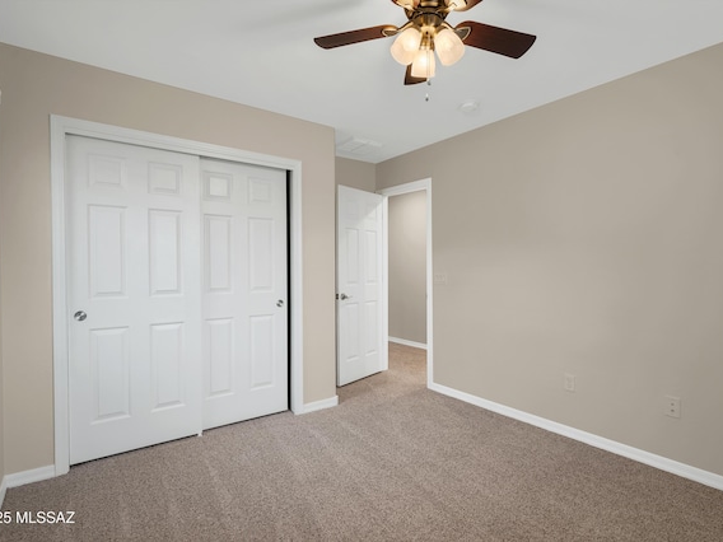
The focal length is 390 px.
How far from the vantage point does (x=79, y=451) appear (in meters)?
2.52

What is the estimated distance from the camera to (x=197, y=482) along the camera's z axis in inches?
91.1

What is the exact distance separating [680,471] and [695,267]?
4.07 ft

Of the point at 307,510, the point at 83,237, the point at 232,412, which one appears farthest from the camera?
the point at 232,412

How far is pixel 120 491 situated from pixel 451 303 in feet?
9.46

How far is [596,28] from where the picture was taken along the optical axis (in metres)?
2.05

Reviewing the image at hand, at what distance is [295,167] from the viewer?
131 inches

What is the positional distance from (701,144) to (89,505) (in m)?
3.99

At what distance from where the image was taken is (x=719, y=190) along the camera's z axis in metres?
2.19

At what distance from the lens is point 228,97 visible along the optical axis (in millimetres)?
2937

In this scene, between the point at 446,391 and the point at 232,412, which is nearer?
the point at 232,412

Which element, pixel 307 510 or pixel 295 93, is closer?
pixel 307 510

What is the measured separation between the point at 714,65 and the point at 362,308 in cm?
334

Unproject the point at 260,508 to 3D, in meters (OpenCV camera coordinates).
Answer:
(-0.53, 1.24, 2.06)

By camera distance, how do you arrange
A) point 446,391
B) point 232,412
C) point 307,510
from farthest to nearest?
point 446,391, point 232,412, point 307,510

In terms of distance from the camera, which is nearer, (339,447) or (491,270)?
(339,447)

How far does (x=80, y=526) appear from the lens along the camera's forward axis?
6.39ft

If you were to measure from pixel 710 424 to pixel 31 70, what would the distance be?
14.7 feet

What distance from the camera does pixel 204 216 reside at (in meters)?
3.01

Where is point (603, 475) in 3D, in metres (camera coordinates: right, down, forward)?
(1.48, 1.24, 2.33)

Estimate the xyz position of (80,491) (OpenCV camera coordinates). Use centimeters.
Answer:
(-157, 123, 223)

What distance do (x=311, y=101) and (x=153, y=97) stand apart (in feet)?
3.53

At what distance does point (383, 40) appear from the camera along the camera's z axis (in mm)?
2184
